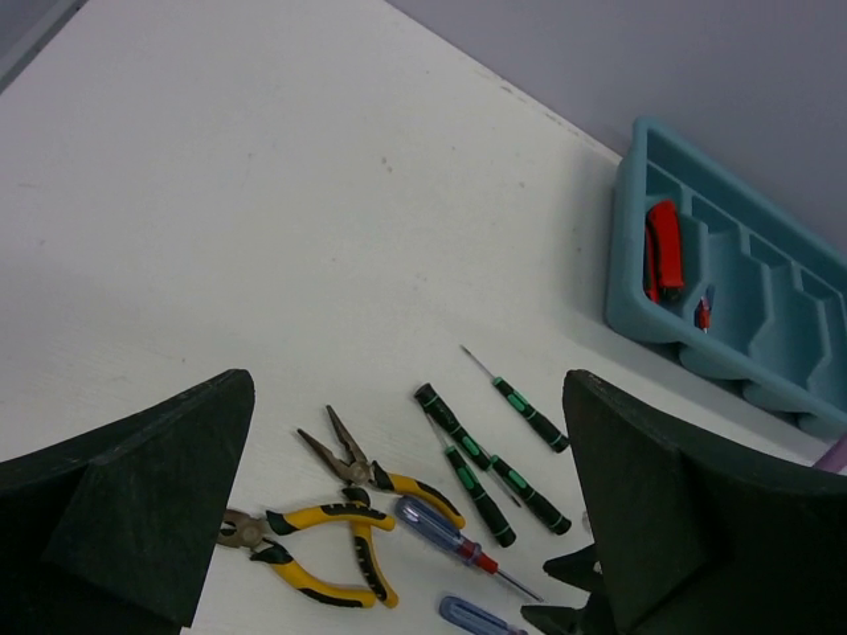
> sideways move needed to align with the pliers at [242, 529]?
Left 12.2 cm.
> Is the pliers at [242, 529] still farther away than 5.6 cm along the line the tool tip is pointing? True or false?
False.
